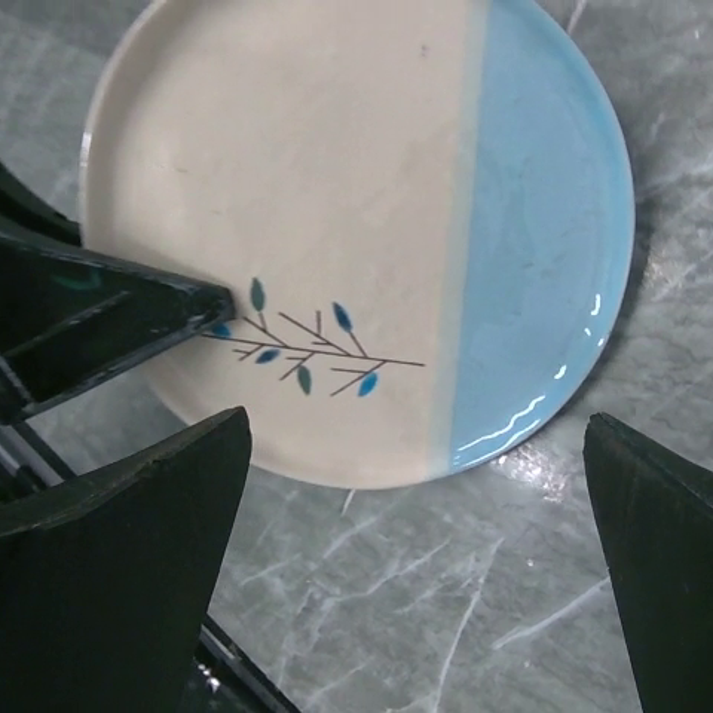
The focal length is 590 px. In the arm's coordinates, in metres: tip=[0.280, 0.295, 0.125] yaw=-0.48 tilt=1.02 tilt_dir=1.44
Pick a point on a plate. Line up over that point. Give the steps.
Plate: pixel (400, 181)
Going straight down, the gripper lands at: (541, 410)
Offset right in the picture ≈ -0.045 m
Offset up in the picture ≈ 0.091 m
Picture right, in the arm's axes = (cos(yaw), sin(yaw)) = (cos(-0.48), sin(-0.48)) = (0.887, -0.462)
Picture up, in the arm's axes = (-sin(yaw), cos(yaw)) = (0.462, 0.887)
Move = offset right × picture right + offset up × picture up = -0.045 × (0.887, -0.462) + 0.091 × (0.462, 0.887) = (0.002, 0.102) m
Target = tip + move = (0.280, 0.295) + (0.002, 0.102) = (0.282, 0.397) m
Length of the move = √(0.002² + 0.102²) = 0.102 m
Lined up before moving (within 0.02 m)? 0.102 ≥ 0.02, so no
